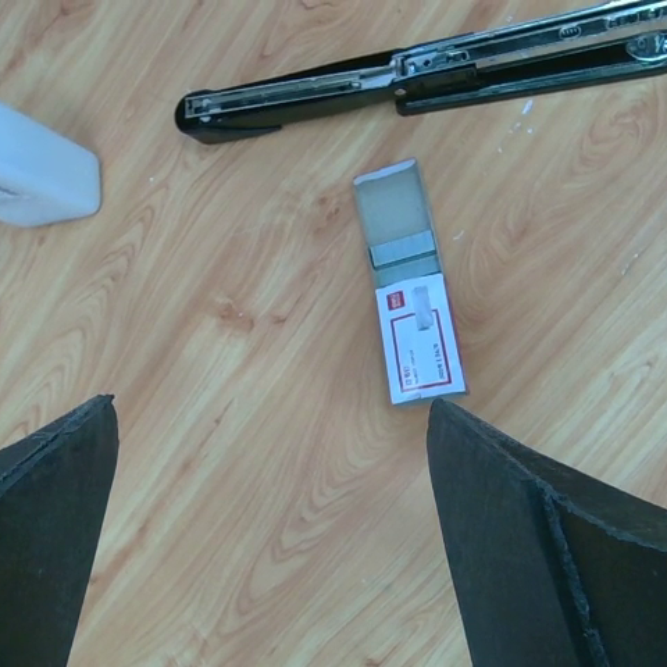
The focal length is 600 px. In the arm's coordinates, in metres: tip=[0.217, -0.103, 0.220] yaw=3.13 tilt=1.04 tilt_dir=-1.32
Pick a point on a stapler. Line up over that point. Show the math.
Stapler: at (619, 40)
Going straight down, the gripper lands at: (409, 405)
Gap right in the picture: about 0.106 m
Gap up in the picture: about 0.183 m
Picture right, in the arm's axes = (cos(yaw), sin(yaw)) = (cos(3.13), sin(3.13)) = (-1.000, 0.012)
Picture up, in the arm's axes = (-sin(yaw), cos(yaw)) = (-0.012, -1.000)
Move = gap right * picture right + gap up * picture up = 0.106 * (-1.000, 0.012) + 0.183 * (-0.012, -1.000) = (-0.108, -0.182) m
New position = tip + move = (0.217, -0.103) + (-0.108, -0.182) = (0.109, -0.285) m
Length of the move = sqrt((-0.108)^2 + (-0.182)^2) = 0.212 m
Lined up before the move (within 0.02 m)? 0.212 >= 0.02, so no
